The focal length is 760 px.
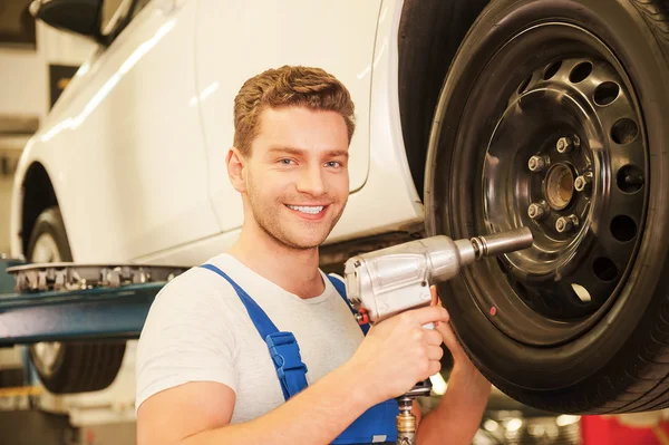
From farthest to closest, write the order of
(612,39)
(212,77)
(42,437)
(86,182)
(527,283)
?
(42,437), (86,182), (212,77), (527,283), (612,39)

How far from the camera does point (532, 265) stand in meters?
1.02

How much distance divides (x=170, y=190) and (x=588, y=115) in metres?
1.13

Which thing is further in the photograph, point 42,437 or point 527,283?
point 42,437

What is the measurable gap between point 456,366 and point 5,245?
2.41 meters

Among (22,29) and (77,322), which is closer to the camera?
(77,322)

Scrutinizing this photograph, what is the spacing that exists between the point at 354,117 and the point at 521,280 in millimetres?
367

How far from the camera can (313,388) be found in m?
0.92

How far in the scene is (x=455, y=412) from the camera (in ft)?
4.11

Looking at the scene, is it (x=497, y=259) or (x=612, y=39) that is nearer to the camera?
(x=612, y=39)

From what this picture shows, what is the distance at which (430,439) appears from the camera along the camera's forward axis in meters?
1.27

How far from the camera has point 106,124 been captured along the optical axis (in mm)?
2117

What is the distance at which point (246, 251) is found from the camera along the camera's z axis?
1.17 m

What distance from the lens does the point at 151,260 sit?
6.70 ft

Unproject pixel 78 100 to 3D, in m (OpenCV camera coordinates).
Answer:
(-0.80, -0.38, 2.38)

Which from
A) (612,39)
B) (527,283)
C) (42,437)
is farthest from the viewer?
(42,437)

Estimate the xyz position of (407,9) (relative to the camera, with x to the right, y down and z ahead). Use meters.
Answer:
(0.11, -0.32, 1.14)

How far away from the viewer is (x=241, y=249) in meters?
1.18

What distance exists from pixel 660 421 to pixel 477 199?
97.6 inches

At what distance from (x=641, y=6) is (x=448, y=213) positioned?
40 centimetres

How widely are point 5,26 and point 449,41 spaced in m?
1.80

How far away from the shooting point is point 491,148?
3.56 ft

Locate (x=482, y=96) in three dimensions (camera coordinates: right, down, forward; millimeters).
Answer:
(210, -179, 1075)
